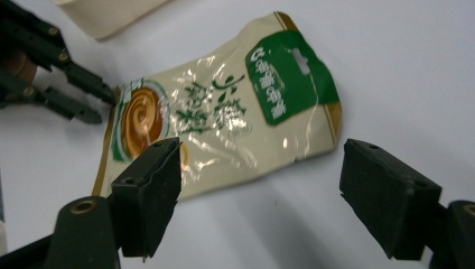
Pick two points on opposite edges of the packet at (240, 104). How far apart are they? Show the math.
Physical size ~ 17.8 cm
Edge pixels: (102, 157), (327, 71)
Apparent size = sqrt((327 - 102)**2 + (157 - 71)**2) = 241 px
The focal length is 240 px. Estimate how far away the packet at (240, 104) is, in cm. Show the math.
Distance = focal length * physical size / apparent size = 240 * 17.8 / 241 = 17.7 cm
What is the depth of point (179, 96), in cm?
18.1
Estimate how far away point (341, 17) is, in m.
0.21
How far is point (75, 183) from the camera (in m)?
0.19
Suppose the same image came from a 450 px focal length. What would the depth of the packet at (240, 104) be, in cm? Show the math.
Distance = focal length * physical size / apparent size = 450 * 17.8 / 241 = 33.2 cm
